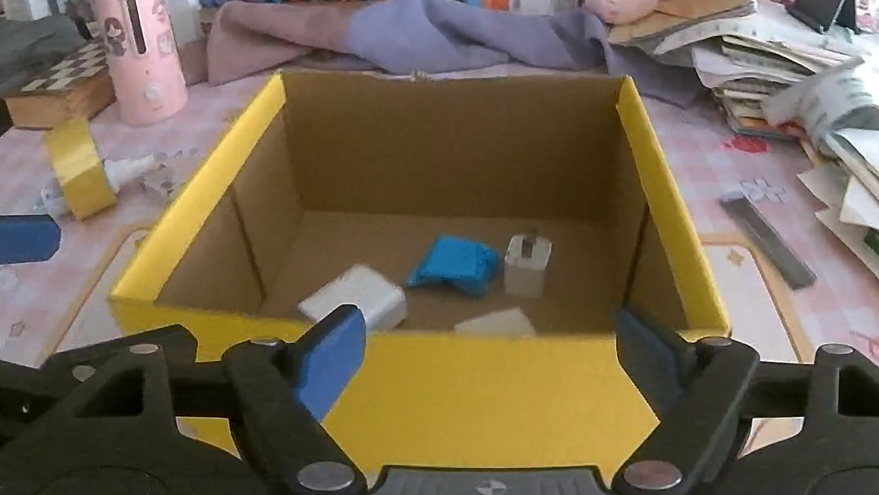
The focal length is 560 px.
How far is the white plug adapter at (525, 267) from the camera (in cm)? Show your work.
True size: about 4.1 cm
Opposite edges: (518, 296), (533, 235)
Size in pixels = sqrt((533 - 518)^2 + (296 - 235)^2) = 63 px
Distance = focal length * true size / size in pixels = 560 * 4.1 / 63 = 36.4 cm
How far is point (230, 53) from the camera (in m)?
0.632
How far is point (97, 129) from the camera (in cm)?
54.4
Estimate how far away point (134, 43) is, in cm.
49.4
